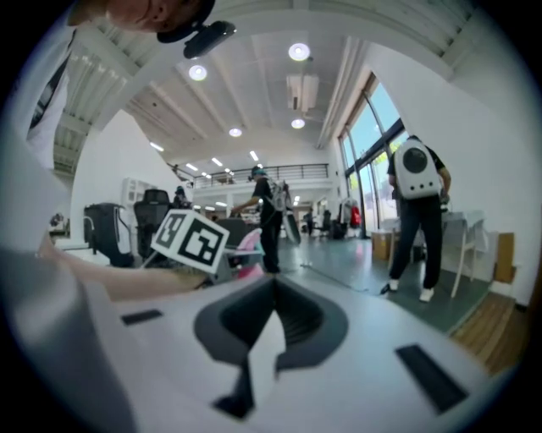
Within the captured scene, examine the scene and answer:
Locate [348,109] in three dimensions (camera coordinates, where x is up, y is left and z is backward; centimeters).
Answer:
(352.1, -248.3, -325.3)

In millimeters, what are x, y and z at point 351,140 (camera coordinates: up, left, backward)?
(2674, -2827, -3923)

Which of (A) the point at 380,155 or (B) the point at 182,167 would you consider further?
(B) the point at 182,167

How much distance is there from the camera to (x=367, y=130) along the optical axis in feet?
9.708

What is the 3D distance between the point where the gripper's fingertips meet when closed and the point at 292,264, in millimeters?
2248

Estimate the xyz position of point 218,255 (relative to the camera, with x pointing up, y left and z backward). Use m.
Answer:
(-0.059, 0.077, -0.162)

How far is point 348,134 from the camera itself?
13.171ft

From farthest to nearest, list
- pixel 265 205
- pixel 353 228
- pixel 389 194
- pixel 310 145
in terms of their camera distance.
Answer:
pixel 310 145
pixel 353 228
pixel 389 194
pixel 265 205

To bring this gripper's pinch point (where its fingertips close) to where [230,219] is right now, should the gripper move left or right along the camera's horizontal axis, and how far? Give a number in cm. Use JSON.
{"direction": "left", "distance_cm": 45.2}

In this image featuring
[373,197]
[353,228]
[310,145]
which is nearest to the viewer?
[373,197]

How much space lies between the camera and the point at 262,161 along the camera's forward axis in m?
6.339

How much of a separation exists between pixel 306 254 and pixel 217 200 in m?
5.848

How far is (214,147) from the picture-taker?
6232 mm

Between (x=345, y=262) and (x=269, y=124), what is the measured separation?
700.7 centimetres

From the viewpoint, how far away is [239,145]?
20.179 ft

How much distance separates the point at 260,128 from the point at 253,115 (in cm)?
88.1

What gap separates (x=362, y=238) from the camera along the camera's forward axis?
367.3 cm

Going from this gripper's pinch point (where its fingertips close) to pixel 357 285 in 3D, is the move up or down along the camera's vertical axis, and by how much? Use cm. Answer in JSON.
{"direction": "down", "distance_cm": 75.7}

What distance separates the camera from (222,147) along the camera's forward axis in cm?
620.9

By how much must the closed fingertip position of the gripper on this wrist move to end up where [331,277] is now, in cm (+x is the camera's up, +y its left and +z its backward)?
(-78.9, -73.6, -136.3)

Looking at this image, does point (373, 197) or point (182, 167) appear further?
point (182, 167)

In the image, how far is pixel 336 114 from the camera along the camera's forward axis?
386.7 centimetres

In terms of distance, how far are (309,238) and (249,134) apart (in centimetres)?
608.7

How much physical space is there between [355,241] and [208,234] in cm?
458.2

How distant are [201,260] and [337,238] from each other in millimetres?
5084

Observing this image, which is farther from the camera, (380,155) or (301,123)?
(301,123)

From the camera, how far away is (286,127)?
5970 mm
